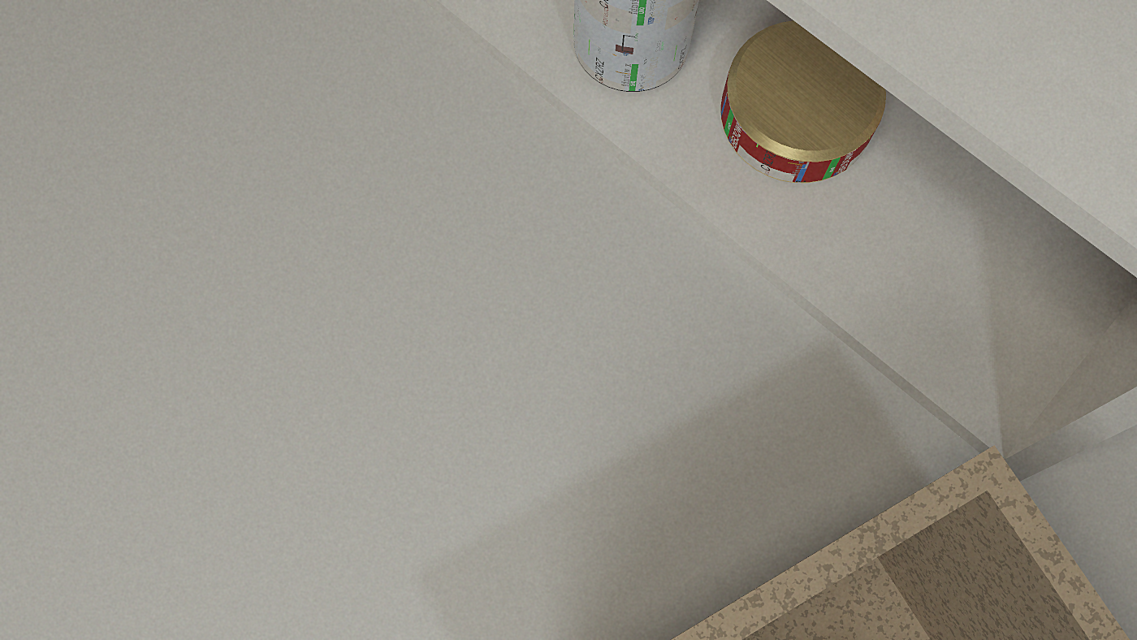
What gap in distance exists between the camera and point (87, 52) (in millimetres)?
678

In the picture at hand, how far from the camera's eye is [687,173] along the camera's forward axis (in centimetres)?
64.2

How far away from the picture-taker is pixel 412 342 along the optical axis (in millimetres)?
625

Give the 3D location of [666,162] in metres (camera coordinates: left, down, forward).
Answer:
(-0.054, -0.087, 0.645)

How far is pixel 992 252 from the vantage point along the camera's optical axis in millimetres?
629

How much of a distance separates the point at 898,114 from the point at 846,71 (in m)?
0.051

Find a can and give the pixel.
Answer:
(798,105)

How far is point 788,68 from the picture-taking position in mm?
624

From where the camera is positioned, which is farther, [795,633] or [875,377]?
[875,377]

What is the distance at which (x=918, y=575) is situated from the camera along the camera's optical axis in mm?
546

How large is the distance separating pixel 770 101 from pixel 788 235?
0.236 feet

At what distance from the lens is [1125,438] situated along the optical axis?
61.2 centimetres

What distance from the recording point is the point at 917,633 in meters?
0.577

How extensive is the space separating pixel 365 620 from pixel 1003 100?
379mm

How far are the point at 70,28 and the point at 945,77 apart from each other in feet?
1.673

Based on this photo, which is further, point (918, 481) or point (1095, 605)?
point (918, 481)

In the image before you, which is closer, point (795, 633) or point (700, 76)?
point (795, 633)

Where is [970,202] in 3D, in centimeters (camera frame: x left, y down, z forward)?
(-22.0, -6.4, 63.9)
